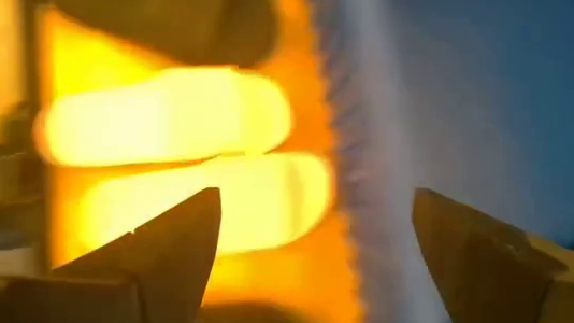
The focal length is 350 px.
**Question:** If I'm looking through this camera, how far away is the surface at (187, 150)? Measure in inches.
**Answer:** 13.8

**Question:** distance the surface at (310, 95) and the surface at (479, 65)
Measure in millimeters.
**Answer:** 222

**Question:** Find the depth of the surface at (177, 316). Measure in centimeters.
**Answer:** 7.5

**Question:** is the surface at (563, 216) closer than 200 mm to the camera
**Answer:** no

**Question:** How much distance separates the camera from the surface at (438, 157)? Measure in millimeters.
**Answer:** 411

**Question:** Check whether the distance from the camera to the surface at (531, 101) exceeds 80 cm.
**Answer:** no

